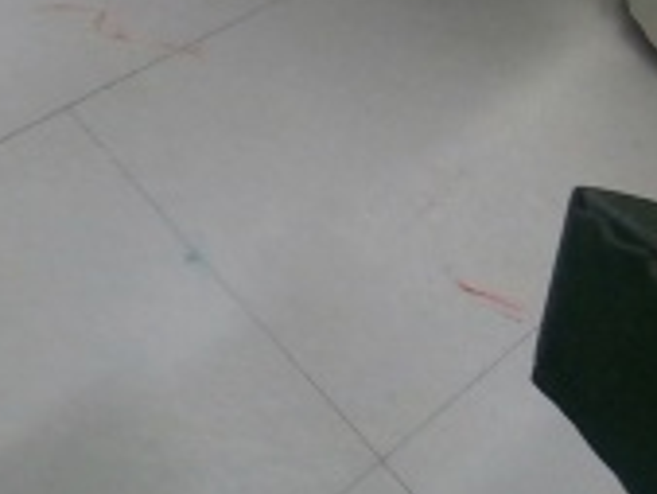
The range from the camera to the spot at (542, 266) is 17.9 cm.
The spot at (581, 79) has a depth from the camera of 21.2 cm.
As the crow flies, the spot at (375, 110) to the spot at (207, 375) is 7.5 cm.
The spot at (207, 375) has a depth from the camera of 14.5 cm.
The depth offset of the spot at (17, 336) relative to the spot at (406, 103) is -5.5 cm.
